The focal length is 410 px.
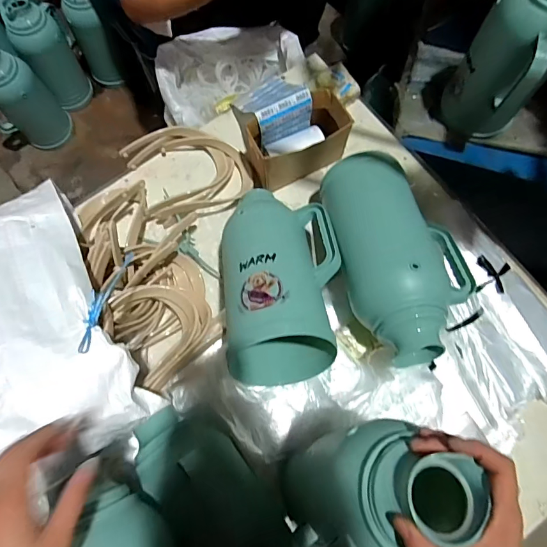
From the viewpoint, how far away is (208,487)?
486 millimetres

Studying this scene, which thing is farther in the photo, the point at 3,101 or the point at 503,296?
the point at 3,101

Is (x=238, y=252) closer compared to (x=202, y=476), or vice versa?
(x=202, y=476)

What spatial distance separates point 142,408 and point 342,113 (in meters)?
0.597

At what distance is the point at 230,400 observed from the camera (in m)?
0.657

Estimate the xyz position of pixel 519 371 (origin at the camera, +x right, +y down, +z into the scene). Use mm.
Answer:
(443, 177, 724)

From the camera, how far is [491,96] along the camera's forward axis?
0.762 metres

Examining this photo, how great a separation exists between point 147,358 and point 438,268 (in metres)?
0.536

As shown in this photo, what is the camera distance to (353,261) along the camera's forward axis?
2.095 feet

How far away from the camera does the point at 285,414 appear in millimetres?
654

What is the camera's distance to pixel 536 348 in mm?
730

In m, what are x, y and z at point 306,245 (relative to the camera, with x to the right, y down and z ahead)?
(0.056, -0.046, 0.676)

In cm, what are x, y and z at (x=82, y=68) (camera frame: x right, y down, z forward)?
(-68.6, -73.3, 147.3)

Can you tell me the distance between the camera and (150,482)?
53.9 cm

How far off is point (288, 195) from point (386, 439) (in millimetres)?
534

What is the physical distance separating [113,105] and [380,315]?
1.443 m

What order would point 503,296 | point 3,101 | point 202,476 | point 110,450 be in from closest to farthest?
point 202,476, point 110,450, point 503,296, point 3,101

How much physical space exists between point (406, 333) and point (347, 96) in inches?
22.08

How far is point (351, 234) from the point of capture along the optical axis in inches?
25.67

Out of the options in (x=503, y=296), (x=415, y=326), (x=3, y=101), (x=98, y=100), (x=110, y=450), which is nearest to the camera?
(x=415, y=326)

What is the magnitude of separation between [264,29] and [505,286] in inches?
34.58

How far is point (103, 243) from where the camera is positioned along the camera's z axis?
63.6 centimetres

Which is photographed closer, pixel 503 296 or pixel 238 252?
pixel 238 252
